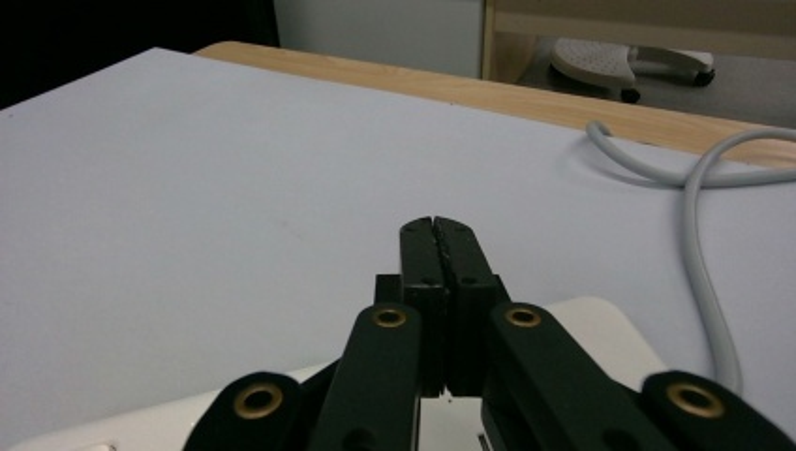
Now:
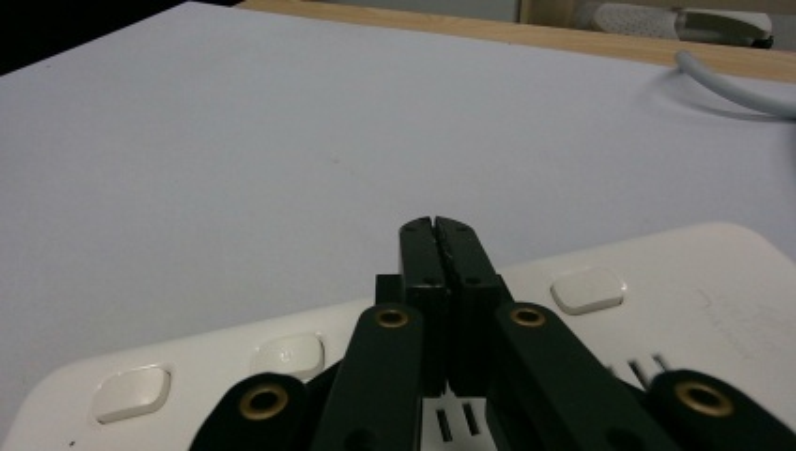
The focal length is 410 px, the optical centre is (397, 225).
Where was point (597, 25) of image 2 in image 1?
[558, 55]
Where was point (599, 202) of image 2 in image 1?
[511, 266]
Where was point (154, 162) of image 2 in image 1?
[114, 223]
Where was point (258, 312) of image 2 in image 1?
[203, 377]
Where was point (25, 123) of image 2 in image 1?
out of view
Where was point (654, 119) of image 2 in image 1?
[567, 184]
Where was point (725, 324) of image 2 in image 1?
hidden
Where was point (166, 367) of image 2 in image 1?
[110, 442]
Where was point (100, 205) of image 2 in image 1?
[59, 269]
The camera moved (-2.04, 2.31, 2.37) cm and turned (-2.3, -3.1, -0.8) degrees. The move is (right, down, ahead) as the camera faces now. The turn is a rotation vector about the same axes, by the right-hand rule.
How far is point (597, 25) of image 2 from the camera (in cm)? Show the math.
Match in image 1: (558, 55)
Lens distortion: small
With the camera's turn undone = (558, 55) rotated by (2.3, 3.1, 0.8) degrees = (590, 34)
Disparity in y = 34 - 25 = 9 px, too small to triangulate
Depth: about 147.2 cm
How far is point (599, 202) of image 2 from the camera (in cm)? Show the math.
Match in image 1: (511, 266)
Lens distortion: small
With the camera's turn undone = (511, 266) rotated by (2.3, 3.1, 0.8) degrees = (534, 252)
Disparity in x = 534 - 599 = -65 px
Pixels from centre = 534 - 397 = 137 px
Depth = (focal length * move right - pixels from centre * move ahead) / disparity = (410 * (-2.04) - 137 * 2.37) / (-65) = (-836.4 - 324.69) / (-65) = -1161.09 / (-65) = 17.9 cm
